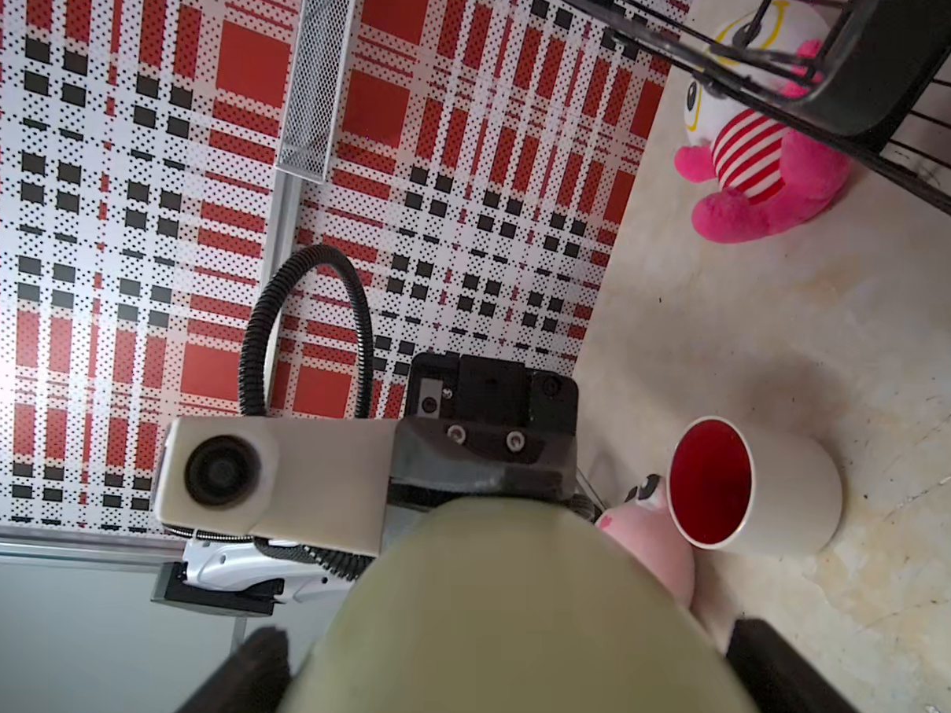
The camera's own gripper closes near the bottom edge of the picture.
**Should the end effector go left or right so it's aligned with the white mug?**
right

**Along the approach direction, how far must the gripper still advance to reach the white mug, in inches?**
7.7

